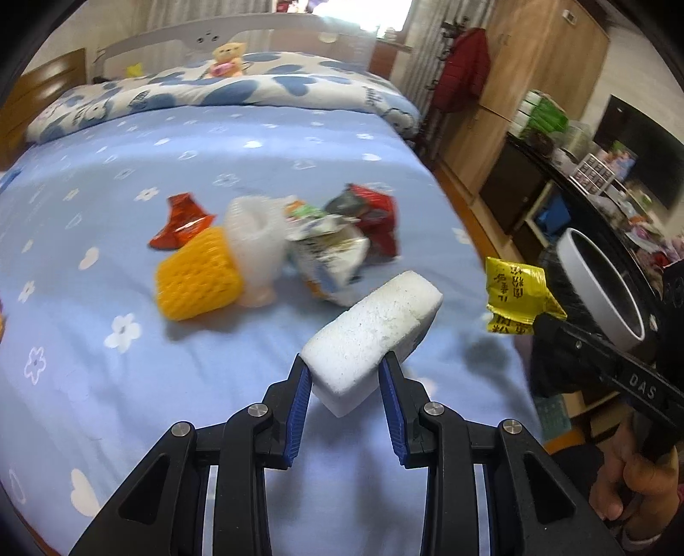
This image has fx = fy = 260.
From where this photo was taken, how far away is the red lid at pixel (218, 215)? I'd need a view that shows the red lid, and this one doesn't.
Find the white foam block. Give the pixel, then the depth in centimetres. (376, 329), 11.3 centimetres
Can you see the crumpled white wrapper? Yes
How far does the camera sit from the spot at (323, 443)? 15.2 centimetres
